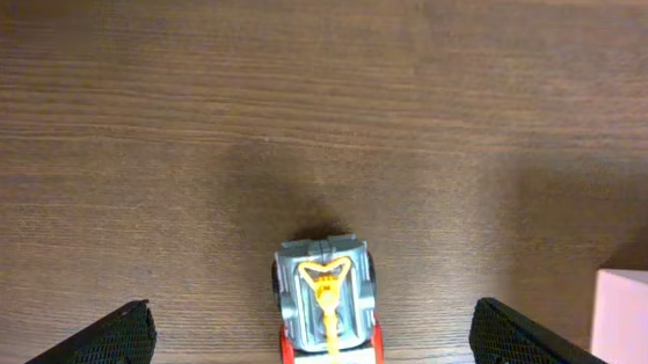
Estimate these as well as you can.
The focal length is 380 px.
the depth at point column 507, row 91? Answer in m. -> Depth: 0.264 meters.
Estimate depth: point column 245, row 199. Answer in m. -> 0.256 meters.
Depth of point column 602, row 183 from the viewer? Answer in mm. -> 267 millimeters from the camera.
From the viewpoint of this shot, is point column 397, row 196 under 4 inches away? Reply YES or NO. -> NO
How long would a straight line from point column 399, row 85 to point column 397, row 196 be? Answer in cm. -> About 7.6 centimeters apart.
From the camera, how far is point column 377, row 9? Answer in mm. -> 260 millimeters or so.
